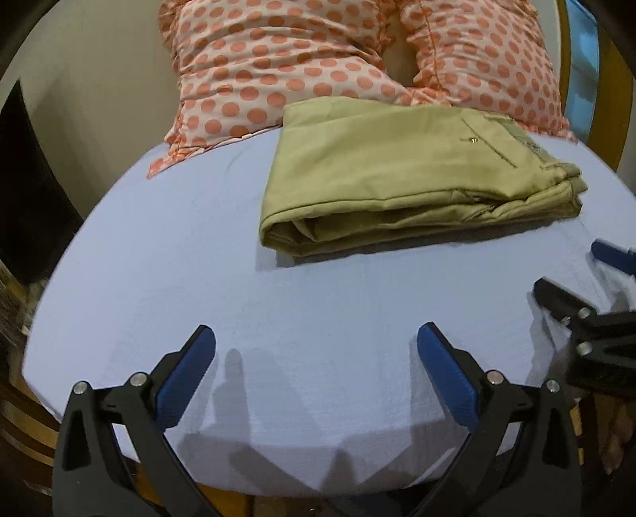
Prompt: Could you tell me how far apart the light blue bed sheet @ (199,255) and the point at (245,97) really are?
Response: 28.0 centimetres

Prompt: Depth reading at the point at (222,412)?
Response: 10.1 centimetres

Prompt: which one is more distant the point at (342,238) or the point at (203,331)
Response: The point at (342,238)

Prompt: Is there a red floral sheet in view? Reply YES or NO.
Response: NO

